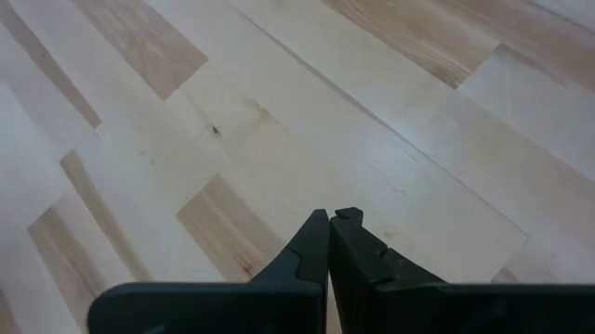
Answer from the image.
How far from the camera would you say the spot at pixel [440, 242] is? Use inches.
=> 6.3 in
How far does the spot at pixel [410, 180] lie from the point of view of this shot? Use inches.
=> 6.7 in
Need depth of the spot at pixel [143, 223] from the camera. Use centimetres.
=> 19.5 cm
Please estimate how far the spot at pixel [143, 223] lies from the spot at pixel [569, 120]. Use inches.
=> 10.2 in
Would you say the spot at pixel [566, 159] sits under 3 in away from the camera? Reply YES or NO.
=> NO
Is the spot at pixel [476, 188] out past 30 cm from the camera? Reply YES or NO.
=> NO
